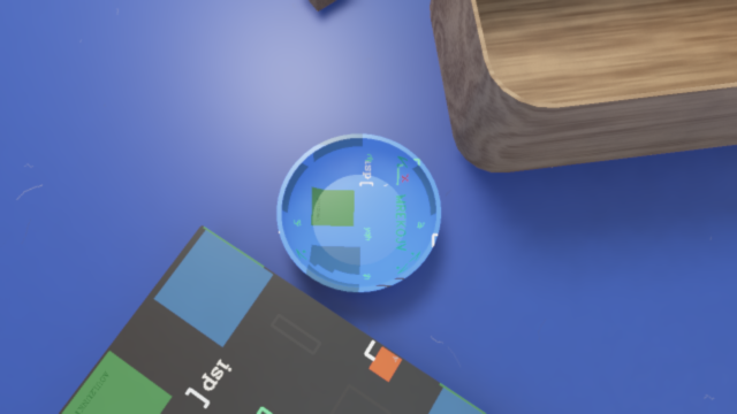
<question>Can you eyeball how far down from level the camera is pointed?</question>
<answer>Around 74°</answer>
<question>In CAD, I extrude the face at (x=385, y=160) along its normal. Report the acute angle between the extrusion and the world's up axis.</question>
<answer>Around 50°</answer>
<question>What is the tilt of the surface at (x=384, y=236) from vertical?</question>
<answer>Around 90°</answer>
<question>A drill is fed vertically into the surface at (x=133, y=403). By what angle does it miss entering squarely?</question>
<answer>Around 0°</answer>
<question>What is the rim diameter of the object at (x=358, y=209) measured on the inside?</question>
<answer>Around 8.5cm</answer>
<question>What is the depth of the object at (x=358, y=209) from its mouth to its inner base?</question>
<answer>Around 2.0cm</answer>
